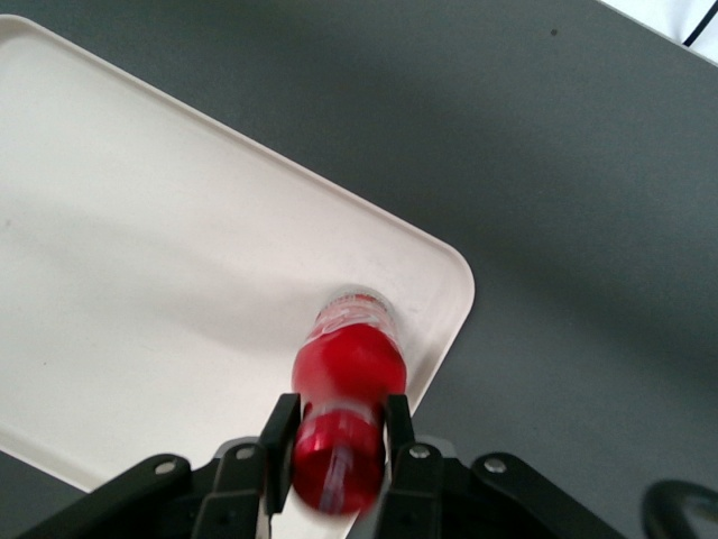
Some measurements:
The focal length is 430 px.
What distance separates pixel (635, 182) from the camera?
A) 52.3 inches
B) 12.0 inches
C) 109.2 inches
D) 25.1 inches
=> B
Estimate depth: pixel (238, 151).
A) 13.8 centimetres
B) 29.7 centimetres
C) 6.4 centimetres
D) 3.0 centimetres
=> B
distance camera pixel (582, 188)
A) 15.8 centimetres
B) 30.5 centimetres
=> B
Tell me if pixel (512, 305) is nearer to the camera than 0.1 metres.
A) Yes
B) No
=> B
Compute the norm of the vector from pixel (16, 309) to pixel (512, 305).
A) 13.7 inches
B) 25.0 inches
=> A
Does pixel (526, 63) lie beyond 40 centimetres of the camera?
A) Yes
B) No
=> B
